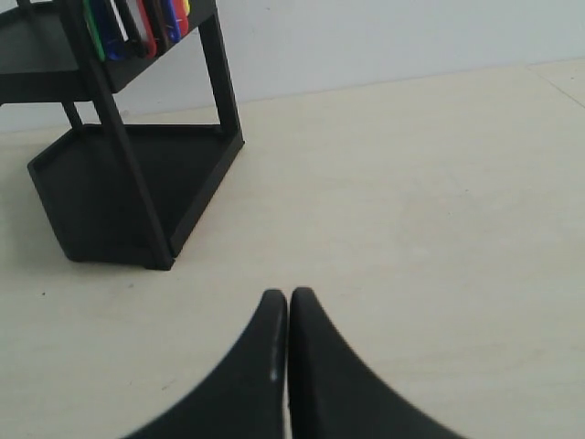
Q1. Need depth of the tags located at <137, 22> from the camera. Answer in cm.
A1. 29.9 centimeters

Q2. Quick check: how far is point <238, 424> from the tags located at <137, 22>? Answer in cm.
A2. 29.5 centimeters

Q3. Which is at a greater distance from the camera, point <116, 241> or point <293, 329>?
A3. point <116, 241>

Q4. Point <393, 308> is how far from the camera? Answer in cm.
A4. 34.0 centimeters

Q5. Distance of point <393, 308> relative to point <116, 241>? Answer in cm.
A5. 25.4 centimeters

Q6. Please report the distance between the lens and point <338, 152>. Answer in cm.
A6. 53.7 centimeters

